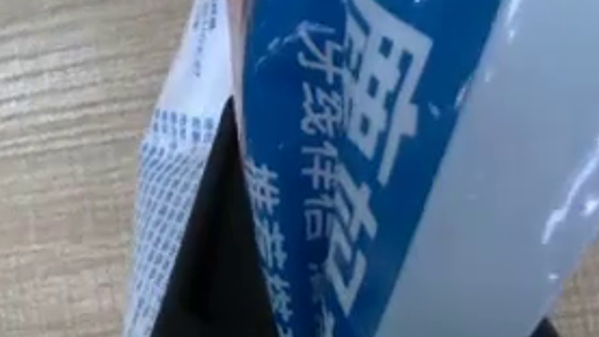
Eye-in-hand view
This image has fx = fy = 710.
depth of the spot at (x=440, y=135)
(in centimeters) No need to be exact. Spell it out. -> Six centimetres
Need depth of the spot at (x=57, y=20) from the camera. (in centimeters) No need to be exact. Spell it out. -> Nineteen centimetres
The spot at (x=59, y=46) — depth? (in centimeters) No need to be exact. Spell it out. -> Nineteen centimetres
